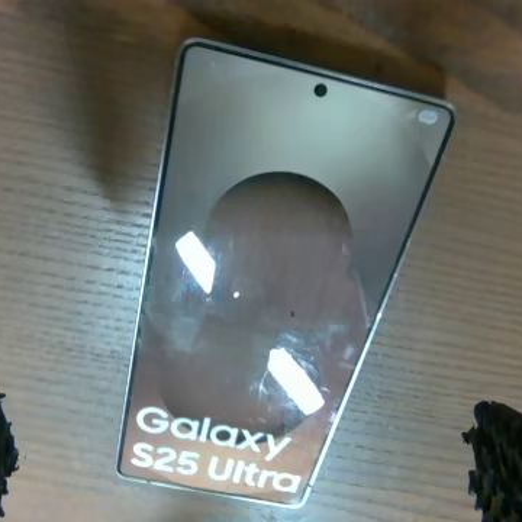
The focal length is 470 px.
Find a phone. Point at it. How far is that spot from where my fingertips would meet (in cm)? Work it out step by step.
Where the fingertips would meet: pixel (248, 428), depth ≈ 9.5 cm
Phone: pixel (305, 145), depth ≈ 13.6 cm
Forward = object depth - fingertip depth = 13.6 - 9.5 = 4.1 cm
Right of the fingertips ≈ 1.6 cm
Down from the fingertips ≈ -6.7 cm
Distance = √(forward² + right² + down²) = √(4.1² + 1.6² + (-6.7)²) = 8.0 cm
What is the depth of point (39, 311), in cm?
16.1
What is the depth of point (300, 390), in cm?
16.9
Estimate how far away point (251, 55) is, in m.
0.126
